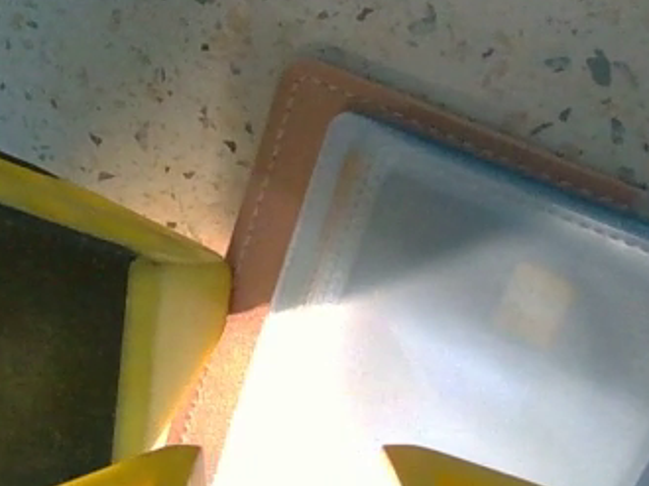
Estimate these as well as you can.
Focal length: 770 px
Euclidean point <596, 331>–the pale card seen at <524, 309> (inches): 0.4
distance from camera to point <376, 101> (inches): 4.9
depth at the pale card seen at <524, 309> (inches): 4.4
closest to lens, point <12, 150> or point <573, 93>: point <573, 93>
point <335, 406> z-depth (inches): 5.1
point <484, 211> vs point <8, 231> farther: point <484, 211>
lens-to-point <596, 331> distance (inches): 4.3
est. distance point <573, 93> to point <335, 406> (inches): 2.5
